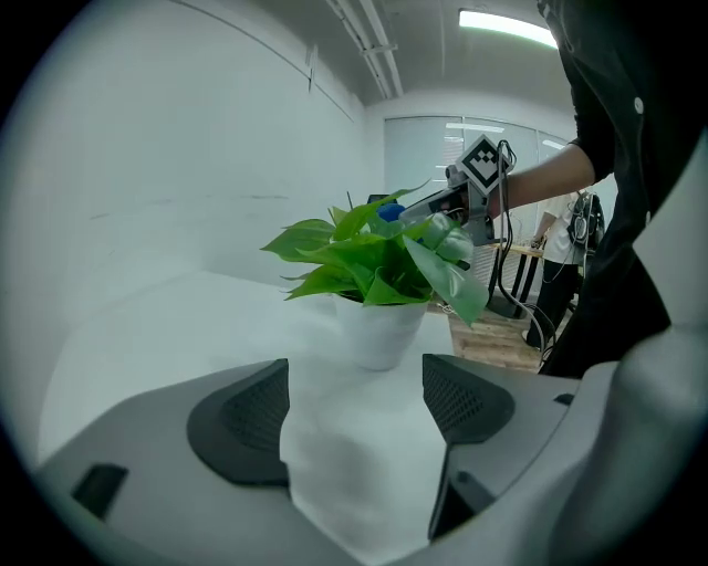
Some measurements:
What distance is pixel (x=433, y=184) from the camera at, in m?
1.872
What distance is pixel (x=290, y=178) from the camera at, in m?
0.948
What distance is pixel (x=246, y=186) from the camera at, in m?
0.690
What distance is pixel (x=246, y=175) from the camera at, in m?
0.671
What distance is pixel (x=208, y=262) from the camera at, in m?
0.601
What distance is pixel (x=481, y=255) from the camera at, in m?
1.922
